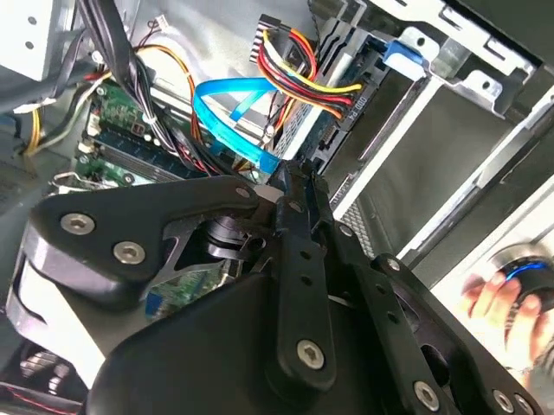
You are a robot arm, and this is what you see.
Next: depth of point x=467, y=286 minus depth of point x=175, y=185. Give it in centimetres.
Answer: 31.9
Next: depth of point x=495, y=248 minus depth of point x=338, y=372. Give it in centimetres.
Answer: 32.2
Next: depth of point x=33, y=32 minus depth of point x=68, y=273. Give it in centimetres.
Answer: 7.3
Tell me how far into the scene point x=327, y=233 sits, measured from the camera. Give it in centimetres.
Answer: 12.3
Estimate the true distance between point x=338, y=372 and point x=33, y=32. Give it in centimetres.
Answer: 16.6
